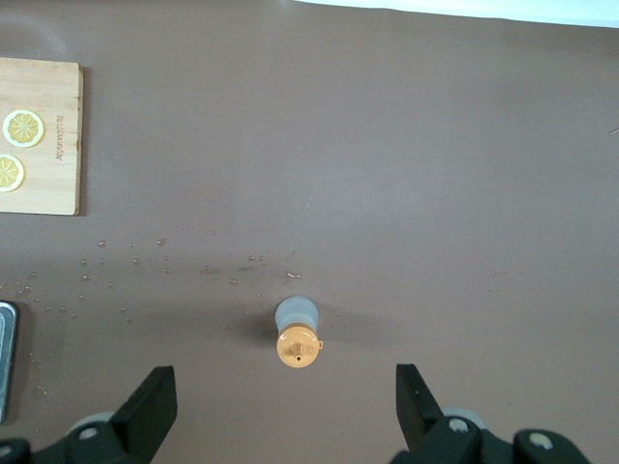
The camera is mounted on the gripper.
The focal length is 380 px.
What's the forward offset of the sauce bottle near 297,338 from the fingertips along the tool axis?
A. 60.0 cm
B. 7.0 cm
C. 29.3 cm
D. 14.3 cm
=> C. 29.3 cm
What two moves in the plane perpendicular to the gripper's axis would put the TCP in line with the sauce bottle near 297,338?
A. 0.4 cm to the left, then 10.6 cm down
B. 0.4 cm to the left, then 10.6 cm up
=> A. 0.4 cm to the left, then 10.6 cm down
